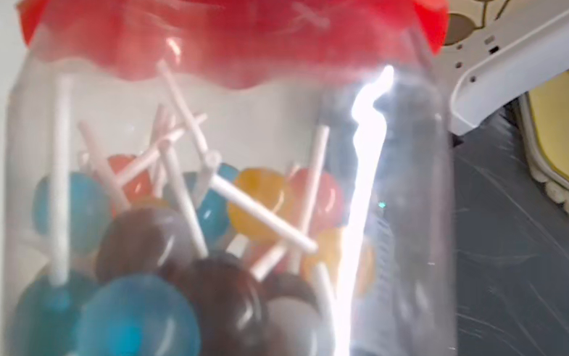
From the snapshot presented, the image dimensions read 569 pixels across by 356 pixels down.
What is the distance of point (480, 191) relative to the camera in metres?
0.718

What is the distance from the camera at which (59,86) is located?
6.7cm

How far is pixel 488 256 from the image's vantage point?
2.175ft

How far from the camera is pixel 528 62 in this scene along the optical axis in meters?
0.420

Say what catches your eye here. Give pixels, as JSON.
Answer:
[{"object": "jar", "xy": [222, 303]}]

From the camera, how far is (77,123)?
0.219 feet

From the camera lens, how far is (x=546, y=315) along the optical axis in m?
0.677

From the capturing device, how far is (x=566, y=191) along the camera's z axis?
2.678ft
